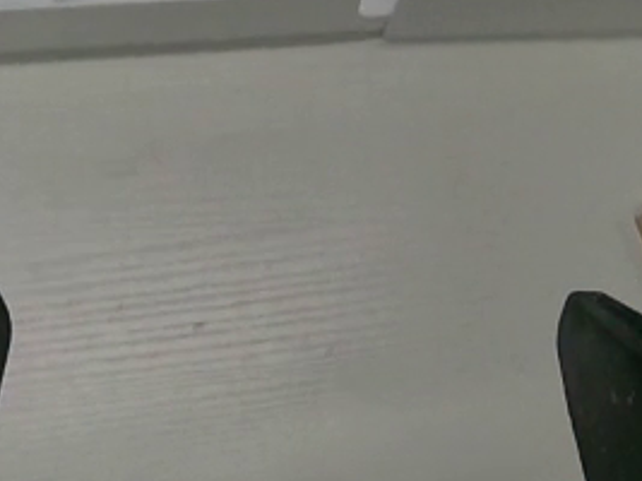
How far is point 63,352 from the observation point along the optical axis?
31.3 cm

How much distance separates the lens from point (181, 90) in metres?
0.34

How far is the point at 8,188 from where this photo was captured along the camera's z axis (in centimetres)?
32.1

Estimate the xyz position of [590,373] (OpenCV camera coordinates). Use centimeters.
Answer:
(3.8, 1.9, 13.5)

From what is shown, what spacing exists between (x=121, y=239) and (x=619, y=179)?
181 millimetres

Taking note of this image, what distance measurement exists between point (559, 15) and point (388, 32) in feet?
0.20

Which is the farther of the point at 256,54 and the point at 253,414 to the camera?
the point at 256,54

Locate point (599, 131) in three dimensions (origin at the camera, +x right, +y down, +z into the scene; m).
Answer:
(0.104, -0.041, 0.350)

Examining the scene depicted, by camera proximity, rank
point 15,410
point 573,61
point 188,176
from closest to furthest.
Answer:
1. point 15,410
2. point 188,176
3. point 573,61

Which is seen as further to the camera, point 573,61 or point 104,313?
point 573,61

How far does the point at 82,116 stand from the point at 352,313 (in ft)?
0.38

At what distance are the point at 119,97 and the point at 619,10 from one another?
0.18 meters

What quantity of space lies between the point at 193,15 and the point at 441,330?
0.450 ft

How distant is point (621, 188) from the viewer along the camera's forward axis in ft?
1.14

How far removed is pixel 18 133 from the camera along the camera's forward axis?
1.066ft

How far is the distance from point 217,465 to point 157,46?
0.485ft

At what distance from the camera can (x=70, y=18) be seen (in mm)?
307

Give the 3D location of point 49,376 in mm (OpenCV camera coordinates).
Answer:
(-89, 44, 311)

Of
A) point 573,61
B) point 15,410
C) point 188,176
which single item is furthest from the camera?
point 573,61

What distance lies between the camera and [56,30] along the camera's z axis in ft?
1.03

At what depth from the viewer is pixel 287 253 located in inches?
12.89

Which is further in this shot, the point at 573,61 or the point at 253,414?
the point at 573,61

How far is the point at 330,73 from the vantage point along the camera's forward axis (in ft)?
1.12
